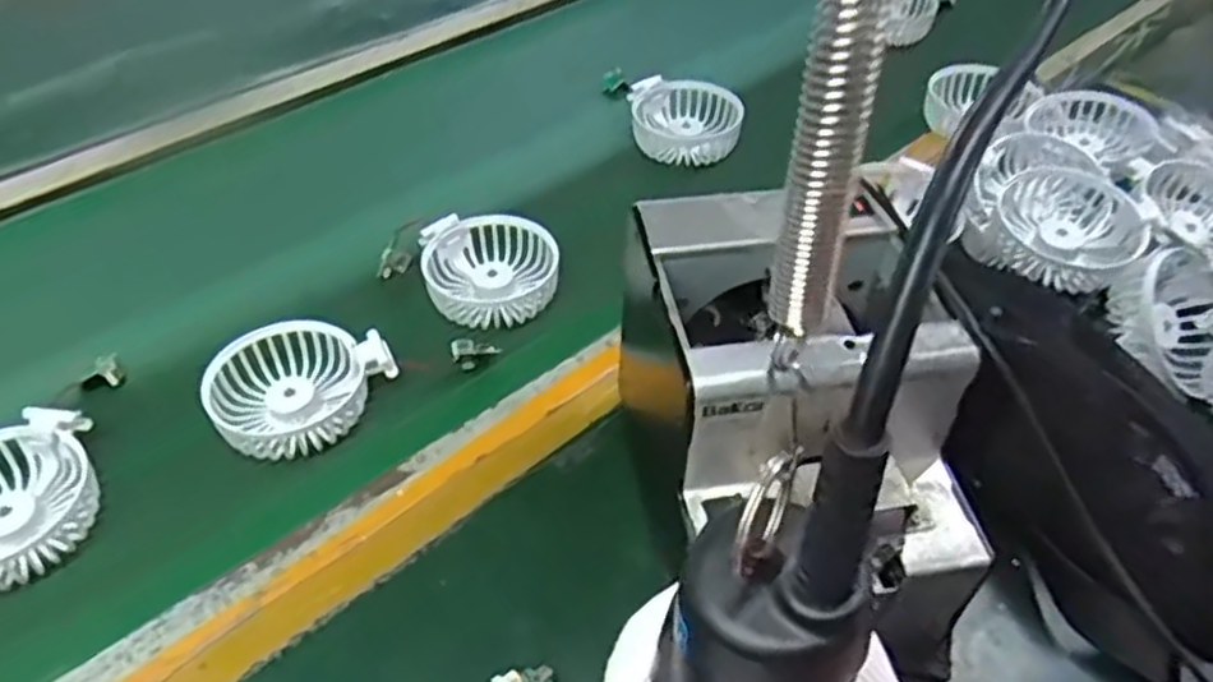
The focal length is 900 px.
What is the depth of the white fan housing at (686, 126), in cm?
72.3
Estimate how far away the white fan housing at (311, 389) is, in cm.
53.3
